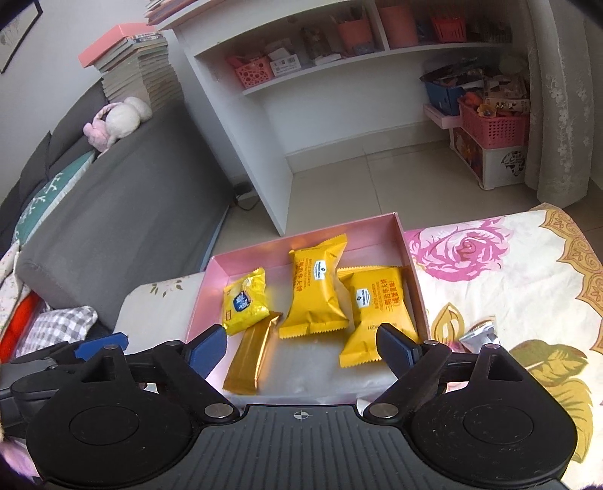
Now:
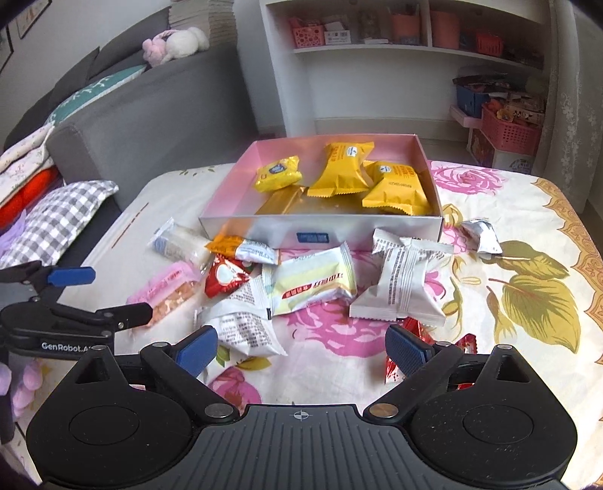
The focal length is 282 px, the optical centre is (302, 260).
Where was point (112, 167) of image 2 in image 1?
[86, 289]
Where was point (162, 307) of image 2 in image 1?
hidden
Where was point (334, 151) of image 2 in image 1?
[299, 271]
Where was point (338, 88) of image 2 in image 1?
[302, 117]
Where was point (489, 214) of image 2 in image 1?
[496, 308]
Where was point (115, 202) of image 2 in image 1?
[101, 324]
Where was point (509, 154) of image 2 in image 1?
[499, 151]
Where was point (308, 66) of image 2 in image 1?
[264, 103]
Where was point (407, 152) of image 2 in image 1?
[389, 234]
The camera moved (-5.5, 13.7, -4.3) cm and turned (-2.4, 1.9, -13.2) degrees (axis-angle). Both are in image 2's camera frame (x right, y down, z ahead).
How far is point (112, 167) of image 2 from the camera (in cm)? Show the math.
Match in image 1: (86, 289)
Lens distortion: too large to triangulate
Depth by eye ≈ 48.6 cm
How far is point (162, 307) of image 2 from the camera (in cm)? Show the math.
Match in image 1: hidden, so can't triangulate
Depth by eye ≈ 25.8 cm
